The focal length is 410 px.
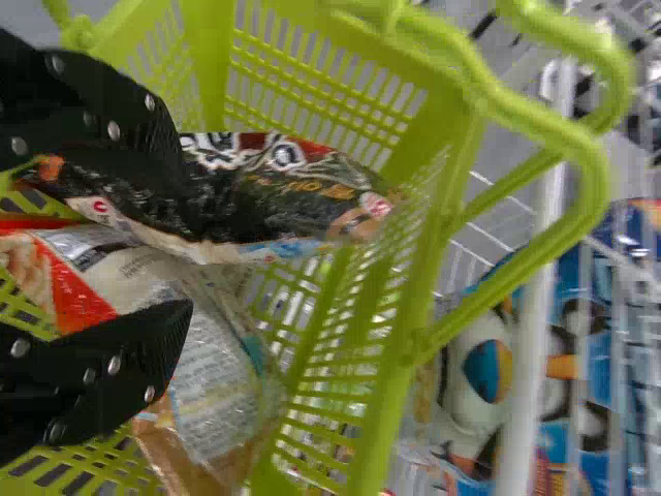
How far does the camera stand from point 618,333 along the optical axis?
0.991 feet

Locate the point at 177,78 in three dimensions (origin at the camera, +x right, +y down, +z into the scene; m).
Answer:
(-0.131, -0.139, 0.335)

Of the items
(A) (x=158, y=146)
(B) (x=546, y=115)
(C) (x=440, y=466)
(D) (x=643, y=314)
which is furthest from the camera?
(C) (x=440, y=466)

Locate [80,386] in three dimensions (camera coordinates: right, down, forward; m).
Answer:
(-0.071, 0.040, 0.112)

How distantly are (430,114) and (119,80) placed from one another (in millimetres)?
267

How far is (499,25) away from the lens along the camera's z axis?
82.64 inches

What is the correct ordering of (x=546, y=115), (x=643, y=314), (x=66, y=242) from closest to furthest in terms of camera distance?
(x=546, y=115)
(x=66, y=242)
(x=643, y=314)

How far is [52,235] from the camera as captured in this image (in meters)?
0.22

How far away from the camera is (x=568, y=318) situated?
0.33m

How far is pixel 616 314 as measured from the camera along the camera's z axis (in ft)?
1.01

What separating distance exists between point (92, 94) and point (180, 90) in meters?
0.26

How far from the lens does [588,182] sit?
124 millimetres

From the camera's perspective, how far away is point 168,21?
296 millimetres

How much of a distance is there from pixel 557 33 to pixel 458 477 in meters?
0.36

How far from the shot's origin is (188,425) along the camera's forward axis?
0.24m

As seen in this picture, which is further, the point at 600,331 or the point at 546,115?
the point at 600,331

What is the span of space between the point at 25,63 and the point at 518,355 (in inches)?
7.83

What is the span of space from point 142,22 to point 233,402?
0.836 feet

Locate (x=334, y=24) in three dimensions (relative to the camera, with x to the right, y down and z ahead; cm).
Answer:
(-0.1, -16.8, 30.7)

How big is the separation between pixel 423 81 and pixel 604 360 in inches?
9.89

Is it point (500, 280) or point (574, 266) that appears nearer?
point (500, 280)

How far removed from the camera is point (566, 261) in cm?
34.6

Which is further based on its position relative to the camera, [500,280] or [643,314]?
[643,314]
